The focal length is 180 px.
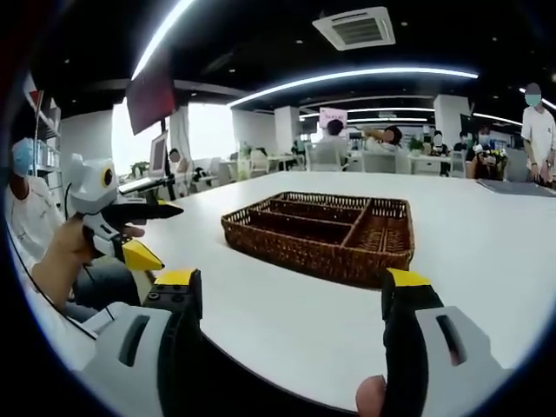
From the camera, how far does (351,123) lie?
5.078 metres

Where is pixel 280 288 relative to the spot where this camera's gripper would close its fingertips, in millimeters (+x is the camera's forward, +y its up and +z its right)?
(104, -77, -23)

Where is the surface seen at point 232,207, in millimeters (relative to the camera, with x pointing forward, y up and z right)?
(632, -48, -199)

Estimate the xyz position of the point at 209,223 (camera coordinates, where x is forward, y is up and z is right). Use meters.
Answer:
(0.489, -0.086, -0.226)

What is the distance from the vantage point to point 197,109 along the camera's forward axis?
14.372 ft

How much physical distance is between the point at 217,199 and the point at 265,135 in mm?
5639

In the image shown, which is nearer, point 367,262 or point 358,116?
point 367,262

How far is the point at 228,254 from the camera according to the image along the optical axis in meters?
0.326

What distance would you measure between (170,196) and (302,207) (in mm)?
906

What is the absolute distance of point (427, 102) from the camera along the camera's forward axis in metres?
3.489

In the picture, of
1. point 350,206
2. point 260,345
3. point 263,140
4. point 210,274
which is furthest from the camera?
point 263,140

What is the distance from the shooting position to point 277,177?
1187 millimetres

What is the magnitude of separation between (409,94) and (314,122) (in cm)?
305.7

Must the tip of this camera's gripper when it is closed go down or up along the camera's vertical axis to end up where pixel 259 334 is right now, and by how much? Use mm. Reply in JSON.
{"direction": "down", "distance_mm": 95}

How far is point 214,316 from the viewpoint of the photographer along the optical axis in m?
0.173

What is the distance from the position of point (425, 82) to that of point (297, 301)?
493.8cm

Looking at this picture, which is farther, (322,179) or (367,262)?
(322,179)

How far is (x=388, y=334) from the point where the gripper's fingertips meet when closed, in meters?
0.081

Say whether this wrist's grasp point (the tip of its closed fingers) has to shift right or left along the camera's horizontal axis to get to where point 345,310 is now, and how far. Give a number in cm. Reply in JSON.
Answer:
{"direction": "right", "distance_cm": 5.6}

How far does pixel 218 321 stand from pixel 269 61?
4.118 meters

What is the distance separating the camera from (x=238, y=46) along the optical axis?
2.446 metres

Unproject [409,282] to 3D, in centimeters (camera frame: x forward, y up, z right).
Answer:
(7.6, -4.9, 6.6)

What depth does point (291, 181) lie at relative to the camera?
1.031 metres

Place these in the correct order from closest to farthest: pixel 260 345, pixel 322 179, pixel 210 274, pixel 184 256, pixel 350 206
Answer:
pixel 260 345
pixel 210 274
pixel 184 256
pixel 350 206
pixel 322 179

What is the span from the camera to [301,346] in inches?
5.36

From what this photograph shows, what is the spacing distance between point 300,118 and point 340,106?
1.384 metres
